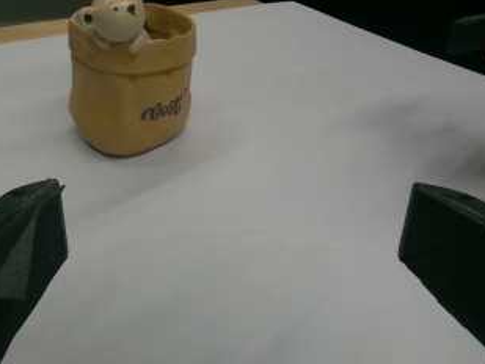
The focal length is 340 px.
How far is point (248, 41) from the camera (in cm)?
42.3
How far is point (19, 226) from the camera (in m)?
0.069
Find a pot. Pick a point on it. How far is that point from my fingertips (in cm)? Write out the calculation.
Where the fingertips would meet: at (227, 199), depth ≈ 11.4 cm
Pot: at (134, 82), depth ≈ 19.6 cm
Forward = object depth - fingertip depth = 19.6 - 11.4 = 8.2 cm
Right of the fingertips ≈ -4.7 cm
Down from the fingertips ≈ -6.2 cm
Distance = √(forward² + right² + down²) = √(8.2² + (-4.7)² + (-6.2)²) = 11.3 cm
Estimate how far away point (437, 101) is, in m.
0.359
